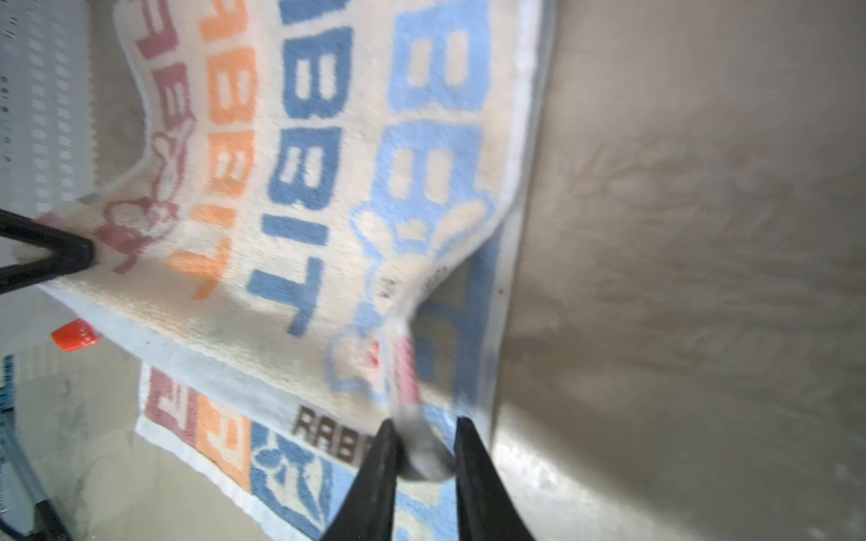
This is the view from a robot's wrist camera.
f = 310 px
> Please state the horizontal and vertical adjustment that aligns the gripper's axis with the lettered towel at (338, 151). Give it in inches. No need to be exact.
Left 1 in, up 3 in.
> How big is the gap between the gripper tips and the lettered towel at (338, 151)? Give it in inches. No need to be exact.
Approximately 4 in.
